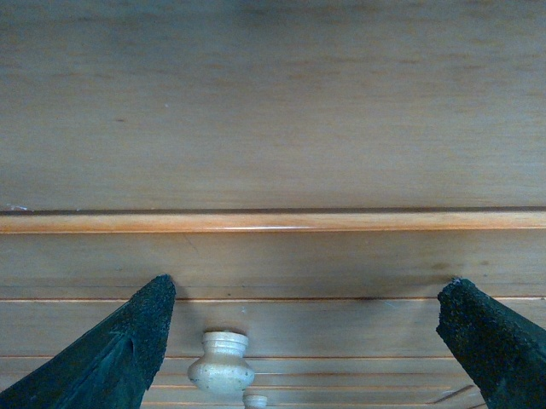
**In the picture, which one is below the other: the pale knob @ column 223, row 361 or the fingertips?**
The pale knob @ column 223, row 361

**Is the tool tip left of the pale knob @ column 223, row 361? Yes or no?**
No

